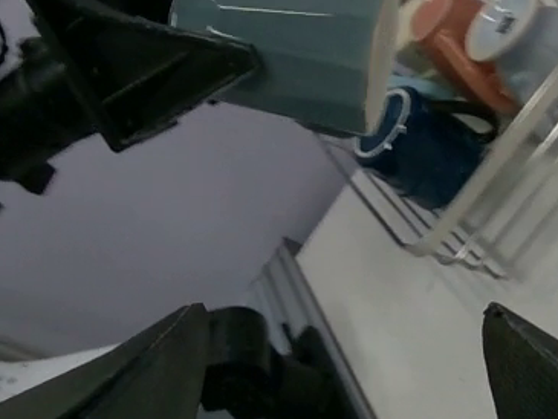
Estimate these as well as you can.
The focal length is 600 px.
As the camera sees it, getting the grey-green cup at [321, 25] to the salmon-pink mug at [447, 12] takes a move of 9.2cm to the right, 7.9cm up and 20.3cm forward.
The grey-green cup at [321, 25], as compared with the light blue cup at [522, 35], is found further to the left in the image.
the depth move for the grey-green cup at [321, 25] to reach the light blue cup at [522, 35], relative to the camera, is farther
